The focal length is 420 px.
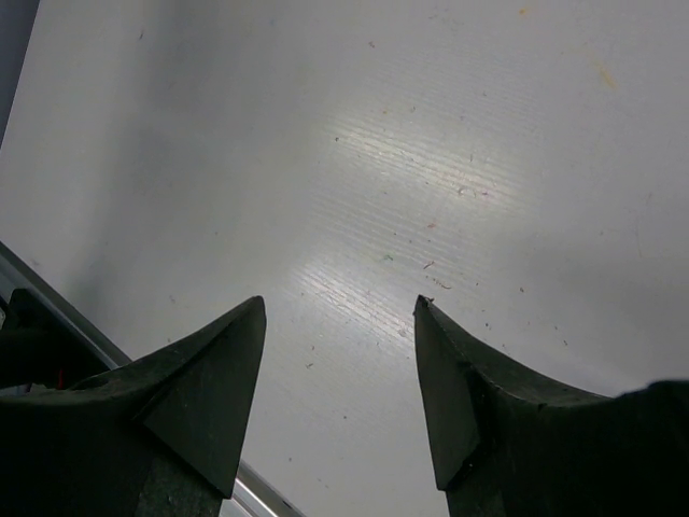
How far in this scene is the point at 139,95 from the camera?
445 mm

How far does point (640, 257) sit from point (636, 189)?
0.040 metres

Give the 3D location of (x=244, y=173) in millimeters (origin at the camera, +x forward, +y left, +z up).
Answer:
(375, 96, 73)

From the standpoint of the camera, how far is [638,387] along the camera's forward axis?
238 mm

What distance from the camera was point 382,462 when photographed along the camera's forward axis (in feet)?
1.002

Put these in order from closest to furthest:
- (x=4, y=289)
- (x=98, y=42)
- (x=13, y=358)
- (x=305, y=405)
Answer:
1. (x=305, y=405)
2. (x=13, y=358)
3. (x=98, y=42)
4. (x=4, y=289)

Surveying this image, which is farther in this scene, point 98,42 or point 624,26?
point 98,42

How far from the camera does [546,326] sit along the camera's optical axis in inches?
10.27

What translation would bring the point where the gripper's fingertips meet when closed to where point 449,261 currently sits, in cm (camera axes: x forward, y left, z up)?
(14.1, -7.1, 1.5)

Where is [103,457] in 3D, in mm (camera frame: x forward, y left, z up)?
(56, 33, -27)

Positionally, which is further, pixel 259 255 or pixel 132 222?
pixel 132 222

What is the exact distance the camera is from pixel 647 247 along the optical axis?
0.239 meters

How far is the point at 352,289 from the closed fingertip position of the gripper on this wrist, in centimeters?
17.3

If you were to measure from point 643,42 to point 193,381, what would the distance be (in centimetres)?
29.7

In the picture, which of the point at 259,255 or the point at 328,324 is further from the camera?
the point at 259,255

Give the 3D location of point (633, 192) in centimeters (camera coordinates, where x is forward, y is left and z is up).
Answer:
(24.3, -16.3, 3.7)

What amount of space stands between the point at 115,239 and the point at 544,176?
16.62 inches

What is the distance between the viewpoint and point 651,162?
0.785 feet

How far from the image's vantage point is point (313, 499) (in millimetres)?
330

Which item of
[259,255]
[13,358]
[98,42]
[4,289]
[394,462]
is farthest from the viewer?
[4,289]

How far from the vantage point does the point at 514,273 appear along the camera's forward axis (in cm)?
27.1

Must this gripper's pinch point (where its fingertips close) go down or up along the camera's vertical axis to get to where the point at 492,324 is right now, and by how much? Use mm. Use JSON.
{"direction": "down", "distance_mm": 26}

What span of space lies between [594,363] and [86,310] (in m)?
0.497

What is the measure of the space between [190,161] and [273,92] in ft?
0.363

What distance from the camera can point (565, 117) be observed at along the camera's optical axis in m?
0.260

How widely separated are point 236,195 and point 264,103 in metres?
0.084

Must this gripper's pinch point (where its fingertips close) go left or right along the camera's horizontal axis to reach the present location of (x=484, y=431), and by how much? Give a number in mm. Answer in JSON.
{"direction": "right", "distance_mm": 26}
